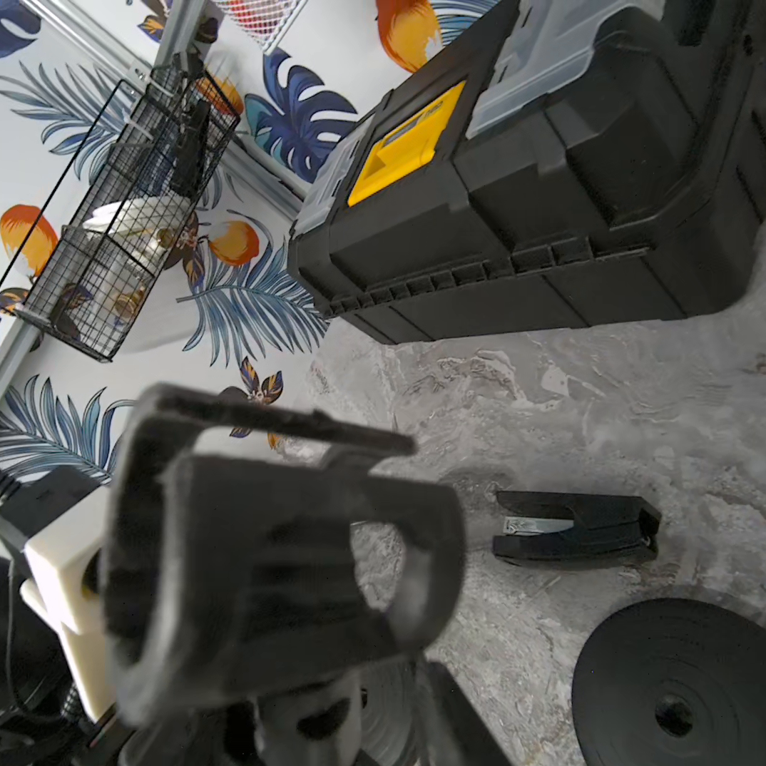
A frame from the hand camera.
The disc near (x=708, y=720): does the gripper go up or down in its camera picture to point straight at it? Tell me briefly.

Shift down.

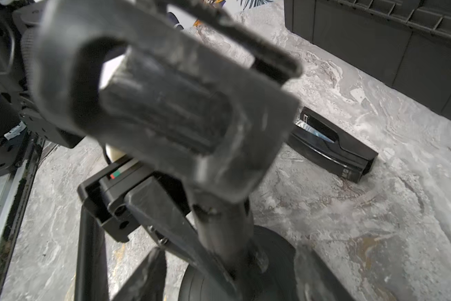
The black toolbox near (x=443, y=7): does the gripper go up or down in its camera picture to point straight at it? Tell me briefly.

Shift up.

